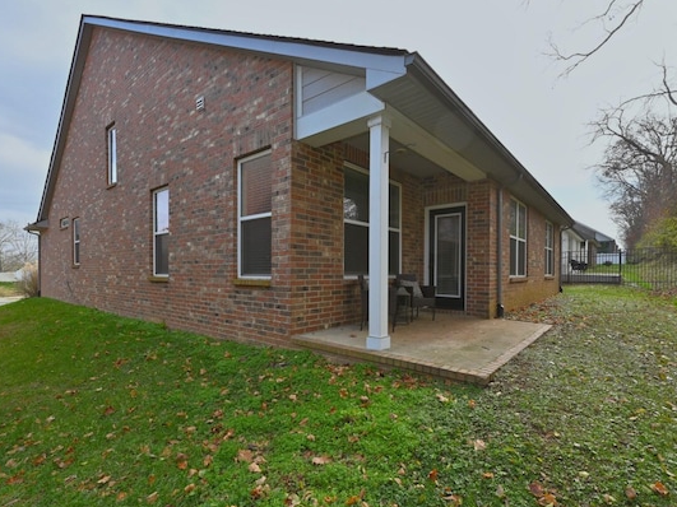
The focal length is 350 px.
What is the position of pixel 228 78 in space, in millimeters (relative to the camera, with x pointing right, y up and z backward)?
(-1781, 2879, -5699)

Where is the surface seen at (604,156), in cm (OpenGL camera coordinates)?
(1697, 623, -2136)

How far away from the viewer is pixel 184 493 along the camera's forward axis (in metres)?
2.40

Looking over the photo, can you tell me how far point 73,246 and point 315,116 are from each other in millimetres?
11505

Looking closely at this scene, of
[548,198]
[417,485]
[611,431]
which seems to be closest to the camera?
[417,485]

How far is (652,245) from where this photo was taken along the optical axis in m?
17.0

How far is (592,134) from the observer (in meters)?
16.6

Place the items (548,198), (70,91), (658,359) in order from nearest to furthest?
(658,359) < (548,198) < (70,91)

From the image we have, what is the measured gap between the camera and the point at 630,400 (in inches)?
120

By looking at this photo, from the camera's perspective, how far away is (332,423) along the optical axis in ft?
9.42

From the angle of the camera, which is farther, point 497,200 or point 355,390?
point 497,200

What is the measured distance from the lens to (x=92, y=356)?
604cm

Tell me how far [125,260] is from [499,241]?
842cm

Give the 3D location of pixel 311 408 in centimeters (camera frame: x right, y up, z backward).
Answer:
(-23, -139, -318)

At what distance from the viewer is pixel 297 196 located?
4648 millimetres

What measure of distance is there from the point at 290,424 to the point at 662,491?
248 cm

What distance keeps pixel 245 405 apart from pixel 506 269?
5.88 meters

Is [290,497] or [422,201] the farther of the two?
[422,201]

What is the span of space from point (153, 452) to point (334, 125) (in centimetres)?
378

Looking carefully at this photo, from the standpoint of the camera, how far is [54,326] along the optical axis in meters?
8.38

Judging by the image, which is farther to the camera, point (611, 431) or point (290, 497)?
point (611, 431)

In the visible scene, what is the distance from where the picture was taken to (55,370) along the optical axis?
565 cm

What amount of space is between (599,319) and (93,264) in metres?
12.6
